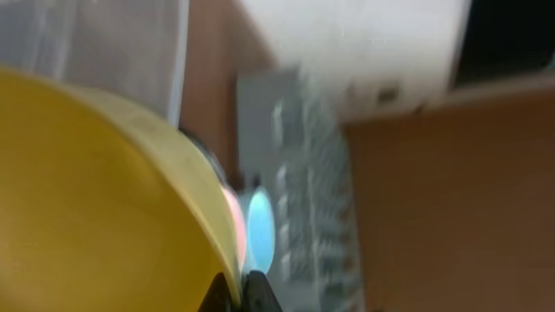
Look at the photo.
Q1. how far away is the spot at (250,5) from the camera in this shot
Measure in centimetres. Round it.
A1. Around 70 cm

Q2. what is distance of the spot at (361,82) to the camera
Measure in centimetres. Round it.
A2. Around 100 cm

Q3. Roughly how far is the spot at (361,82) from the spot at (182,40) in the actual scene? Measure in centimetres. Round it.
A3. Around 81 cm

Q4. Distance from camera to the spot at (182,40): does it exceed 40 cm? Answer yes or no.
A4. No

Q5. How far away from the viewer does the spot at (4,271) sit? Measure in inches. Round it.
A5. Around 5 in

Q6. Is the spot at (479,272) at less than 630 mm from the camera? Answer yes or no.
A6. No

